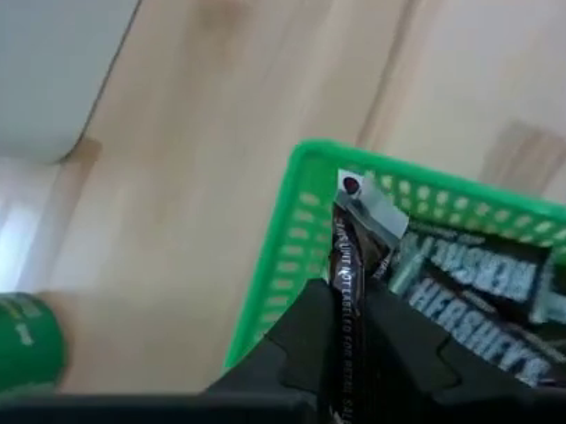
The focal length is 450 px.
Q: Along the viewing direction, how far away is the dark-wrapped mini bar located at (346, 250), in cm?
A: 10.0cm
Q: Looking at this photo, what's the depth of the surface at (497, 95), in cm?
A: 19.6cm
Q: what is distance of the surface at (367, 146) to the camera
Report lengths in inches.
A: 8.4in
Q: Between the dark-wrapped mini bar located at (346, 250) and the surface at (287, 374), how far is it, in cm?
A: 4.2cm
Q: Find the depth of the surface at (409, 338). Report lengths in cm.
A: 7.3cm
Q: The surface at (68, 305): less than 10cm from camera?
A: No
